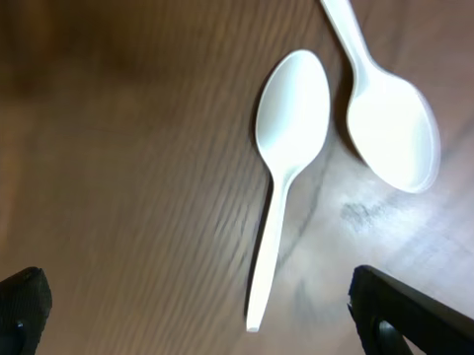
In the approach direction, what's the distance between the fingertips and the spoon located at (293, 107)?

Approx. 92 millimeters.

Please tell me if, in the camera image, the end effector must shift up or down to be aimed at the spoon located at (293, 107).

Up.

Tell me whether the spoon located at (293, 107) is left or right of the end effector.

Right.

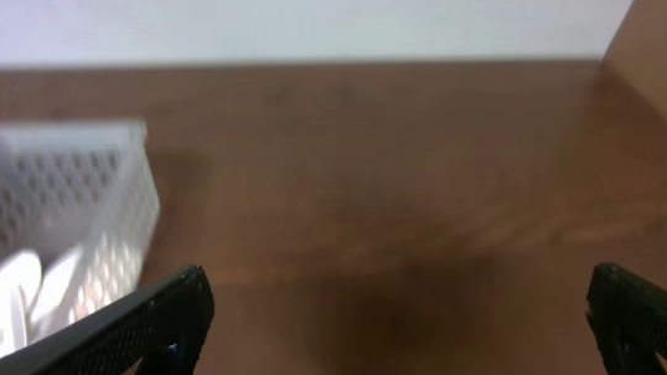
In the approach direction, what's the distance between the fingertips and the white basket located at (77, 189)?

Approx. 228 millimeters.

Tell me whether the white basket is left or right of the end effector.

Left.

